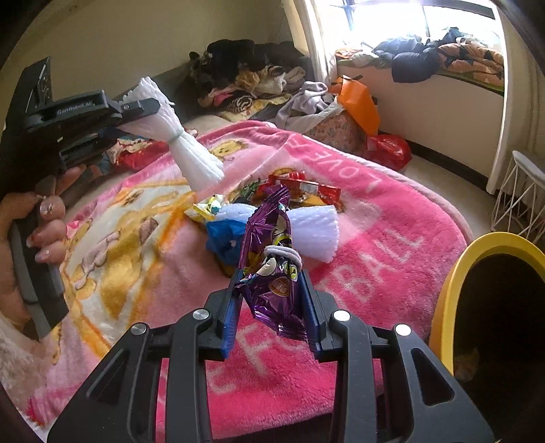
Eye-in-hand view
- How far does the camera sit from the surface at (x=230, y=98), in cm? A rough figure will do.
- 147 cm
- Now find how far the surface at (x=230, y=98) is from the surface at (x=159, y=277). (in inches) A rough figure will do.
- 65 in
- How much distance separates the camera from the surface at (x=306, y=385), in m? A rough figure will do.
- 0.14 m
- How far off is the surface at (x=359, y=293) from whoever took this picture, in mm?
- 189 mm
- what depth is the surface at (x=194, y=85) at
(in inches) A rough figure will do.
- 60 in
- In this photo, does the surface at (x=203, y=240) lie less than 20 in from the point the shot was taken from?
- yep
